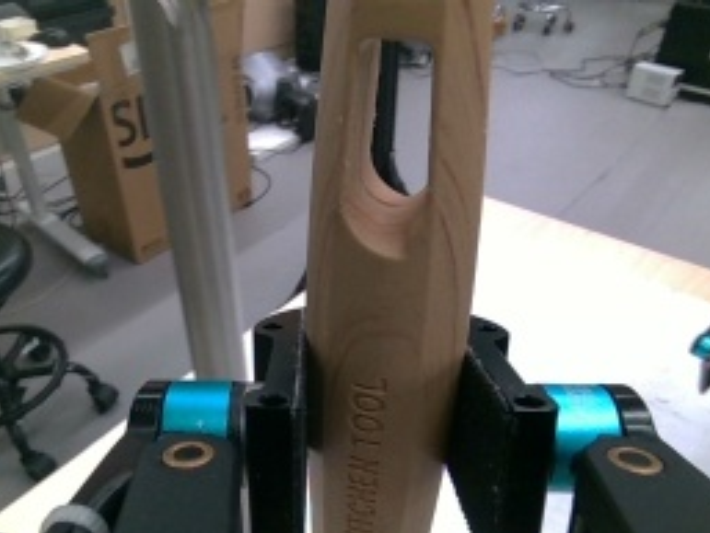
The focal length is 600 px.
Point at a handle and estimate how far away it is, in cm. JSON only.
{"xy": [393, 241], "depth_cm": 8.6}
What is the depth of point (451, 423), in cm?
10.2
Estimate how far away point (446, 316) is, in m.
0.089
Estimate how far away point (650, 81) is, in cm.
276.5
